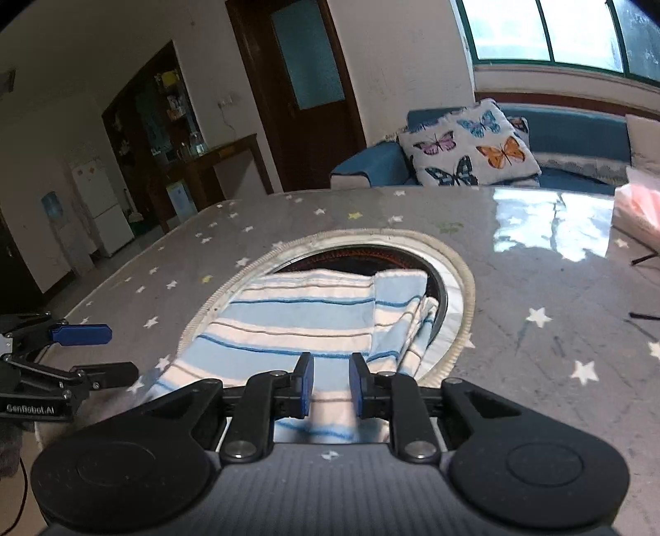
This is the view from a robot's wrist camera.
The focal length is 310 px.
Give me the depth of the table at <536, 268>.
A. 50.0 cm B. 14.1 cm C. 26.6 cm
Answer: C.
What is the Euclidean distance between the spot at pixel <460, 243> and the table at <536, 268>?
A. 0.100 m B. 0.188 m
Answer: A.
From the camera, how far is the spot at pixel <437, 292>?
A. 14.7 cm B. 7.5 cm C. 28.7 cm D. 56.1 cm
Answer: C.
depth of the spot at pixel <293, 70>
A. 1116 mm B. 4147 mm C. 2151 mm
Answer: C.
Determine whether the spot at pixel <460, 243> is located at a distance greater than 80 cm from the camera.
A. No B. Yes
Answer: A.
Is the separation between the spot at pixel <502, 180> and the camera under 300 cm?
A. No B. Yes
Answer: B.
